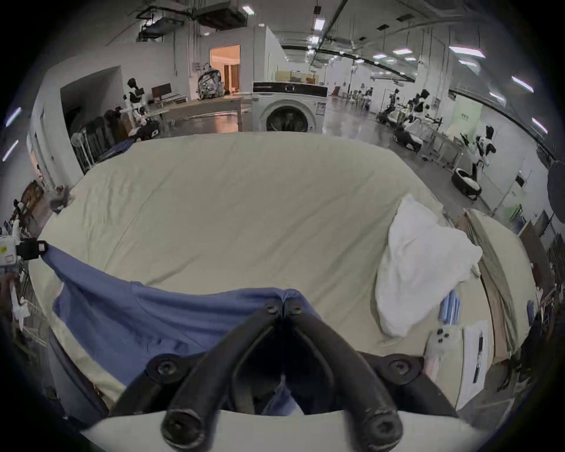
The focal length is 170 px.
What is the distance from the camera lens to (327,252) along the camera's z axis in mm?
316

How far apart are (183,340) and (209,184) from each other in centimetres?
40.2

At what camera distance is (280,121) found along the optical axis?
1209mm

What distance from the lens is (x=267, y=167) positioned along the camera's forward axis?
51.6cm

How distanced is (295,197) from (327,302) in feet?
0.870

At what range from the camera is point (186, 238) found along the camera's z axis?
325mm

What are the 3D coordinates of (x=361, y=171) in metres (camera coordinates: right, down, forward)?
(0.284, -0.197, 0.540)

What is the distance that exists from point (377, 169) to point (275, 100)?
0.984m

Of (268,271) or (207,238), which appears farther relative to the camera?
(207,238)

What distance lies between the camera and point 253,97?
104.5 cm

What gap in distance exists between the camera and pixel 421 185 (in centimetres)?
54.9

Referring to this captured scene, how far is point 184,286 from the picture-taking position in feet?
0.845

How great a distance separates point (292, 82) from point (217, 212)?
1220 mm

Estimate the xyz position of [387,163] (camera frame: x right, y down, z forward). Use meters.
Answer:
(0.479, -0.287, 0.633)

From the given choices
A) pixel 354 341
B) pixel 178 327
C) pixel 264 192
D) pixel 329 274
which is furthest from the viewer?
pixel 264 192

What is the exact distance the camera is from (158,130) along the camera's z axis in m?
2.674

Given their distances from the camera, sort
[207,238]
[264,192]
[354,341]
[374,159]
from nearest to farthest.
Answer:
[354,341], [207,238], [264,192], [374,159]

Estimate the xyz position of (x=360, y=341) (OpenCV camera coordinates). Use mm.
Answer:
(125, 184, 207)

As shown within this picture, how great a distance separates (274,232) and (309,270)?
0.357 feet

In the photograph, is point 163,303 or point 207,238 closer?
point 163,303

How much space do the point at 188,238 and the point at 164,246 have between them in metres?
0.061

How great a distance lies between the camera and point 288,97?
1031 millimetres

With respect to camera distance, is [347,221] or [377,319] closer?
[377,319]
